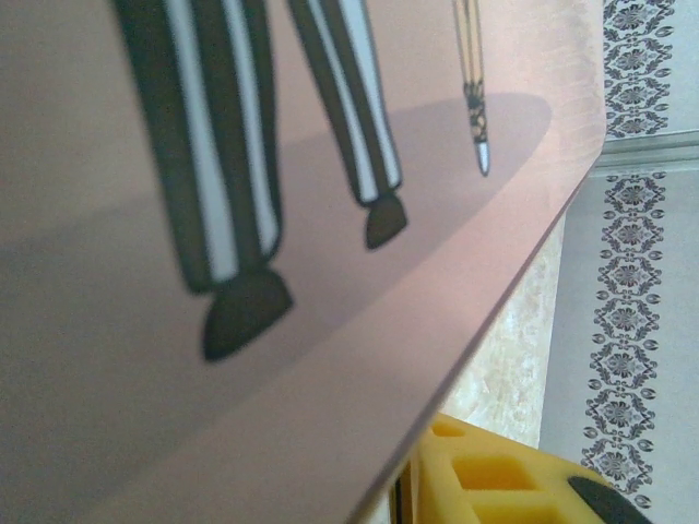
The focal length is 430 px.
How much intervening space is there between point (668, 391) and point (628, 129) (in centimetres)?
34.6

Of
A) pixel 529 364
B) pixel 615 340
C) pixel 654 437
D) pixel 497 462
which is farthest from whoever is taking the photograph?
pixel 615 340

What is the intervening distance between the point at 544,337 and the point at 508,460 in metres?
0.466

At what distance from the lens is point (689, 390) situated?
488 millimetres

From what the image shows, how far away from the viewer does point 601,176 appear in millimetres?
631

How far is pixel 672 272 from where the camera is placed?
54.0 centimetres

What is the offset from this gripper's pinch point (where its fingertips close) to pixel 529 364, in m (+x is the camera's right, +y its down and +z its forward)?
(0.187, 0.065, 0.335)

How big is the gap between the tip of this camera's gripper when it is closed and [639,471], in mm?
554

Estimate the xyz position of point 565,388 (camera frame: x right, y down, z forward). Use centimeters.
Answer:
(29.0, 15.9, 55.5)

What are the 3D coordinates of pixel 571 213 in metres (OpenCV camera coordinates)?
(0.341, -0.078, 0.635)

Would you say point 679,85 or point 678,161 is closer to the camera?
point 679,85

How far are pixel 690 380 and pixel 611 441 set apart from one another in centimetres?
11.4

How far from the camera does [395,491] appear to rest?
0.193 ft

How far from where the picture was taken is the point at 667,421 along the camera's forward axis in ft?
1.601

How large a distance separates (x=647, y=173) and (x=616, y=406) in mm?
327

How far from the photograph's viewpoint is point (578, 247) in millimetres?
613

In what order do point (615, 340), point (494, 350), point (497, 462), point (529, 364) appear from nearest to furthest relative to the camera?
point (497, 462), point (494, 350), point (529, 364), point (615, 340)

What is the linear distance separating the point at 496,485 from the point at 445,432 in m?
0.016

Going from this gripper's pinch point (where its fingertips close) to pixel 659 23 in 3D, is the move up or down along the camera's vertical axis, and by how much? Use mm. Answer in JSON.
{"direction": "up", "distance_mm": 284}

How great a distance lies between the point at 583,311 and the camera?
577 millimetres

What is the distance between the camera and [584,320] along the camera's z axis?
573 mm

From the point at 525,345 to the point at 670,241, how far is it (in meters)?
0.303

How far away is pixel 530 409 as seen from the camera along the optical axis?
0.446 m

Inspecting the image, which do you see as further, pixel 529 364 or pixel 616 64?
pixel 616 64

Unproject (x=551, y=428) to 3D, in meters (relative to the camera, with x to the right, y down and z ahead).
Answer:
(0.267, 0.209, 0.546)

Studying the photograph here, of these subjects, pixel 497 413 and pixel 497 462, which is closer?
pixel 497 462

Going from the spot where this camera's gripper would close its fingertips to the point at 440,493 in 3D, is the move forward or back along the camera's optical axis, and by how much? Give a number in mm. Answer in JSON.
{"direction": "back", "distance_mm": 36}
